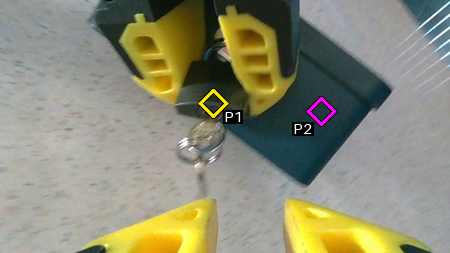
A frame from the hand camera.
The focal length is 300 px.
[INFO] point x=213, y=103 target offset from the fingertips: left 0.016m, then up 0.014m, then forward 0.049m
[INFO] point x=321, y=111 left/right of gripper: right
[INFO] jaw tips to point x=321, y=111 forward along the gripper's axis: 0.078m
